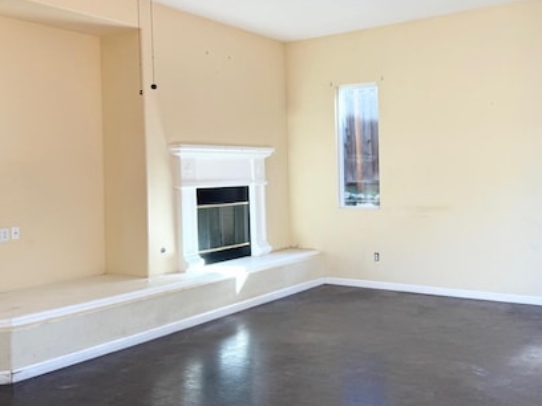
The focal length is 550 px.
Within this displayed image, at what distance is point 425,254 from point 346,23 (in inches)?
106

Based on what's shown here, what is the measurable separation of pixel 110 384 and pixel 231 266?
85.5 inches

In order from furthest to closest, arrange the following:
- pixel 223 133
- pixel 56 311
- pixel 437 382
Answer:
pixel 223 133, pixel 56 311, pixel 437 382

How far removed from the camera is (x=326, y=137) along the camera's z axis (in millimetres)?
6606

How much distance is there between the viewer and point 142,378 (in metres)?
3.82

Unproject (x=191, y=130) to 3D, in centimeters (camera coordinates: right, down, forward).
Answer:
(-79, -74, 563)

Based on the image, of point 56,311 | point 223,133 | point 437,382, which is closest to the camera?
point 437,382

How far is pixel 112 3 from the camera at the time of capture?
4.89 meters

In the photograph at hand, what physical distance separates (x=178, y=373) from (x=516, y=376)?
224cm

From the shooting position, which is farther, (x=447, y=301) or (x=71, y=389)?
(x=447, y=301)

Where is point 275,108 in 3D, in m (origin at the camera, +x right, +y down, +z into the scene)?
(0.06, -1.17, 6.74)

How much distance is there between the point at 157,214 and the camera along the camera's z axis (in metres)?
5.32

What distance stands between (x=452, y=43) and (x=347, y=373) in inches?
143

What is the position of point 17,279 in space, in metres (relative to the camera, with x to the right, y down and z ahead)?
(-2.16, 0.65, 4.98)

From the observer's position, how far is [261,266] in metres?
5.79

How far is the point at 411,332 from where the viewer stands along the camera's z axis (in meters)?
4.55

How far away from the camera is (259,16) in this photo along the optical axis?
223 inches

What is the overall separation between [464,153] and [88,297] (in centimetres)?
381

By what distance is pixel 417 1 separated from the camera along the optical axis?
512 cm

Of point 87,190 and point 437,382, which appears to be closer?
point 437,382

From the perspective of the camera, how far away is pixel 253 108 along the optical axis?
6386 mm

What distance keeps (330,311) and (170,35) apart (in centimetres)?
311
